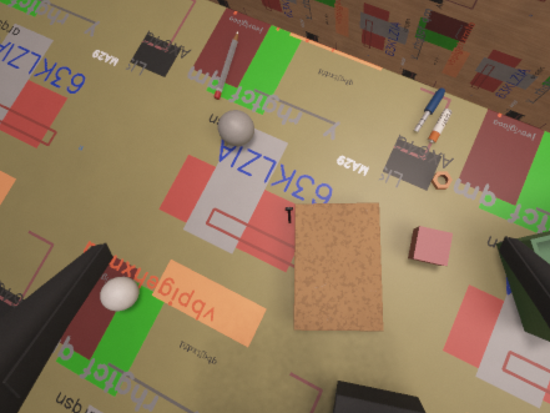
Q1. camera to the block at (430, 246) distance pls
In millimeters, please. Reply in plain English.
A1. 333 millimeters.

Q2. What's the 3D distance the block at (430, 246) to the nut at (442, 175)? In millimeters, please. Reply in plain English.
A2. It comes to 91 millimeters.

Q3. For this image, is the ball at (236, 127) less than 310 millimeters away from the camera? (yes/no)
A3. No

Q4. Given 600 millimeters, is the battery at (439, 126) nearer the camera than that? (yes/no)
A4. Yes

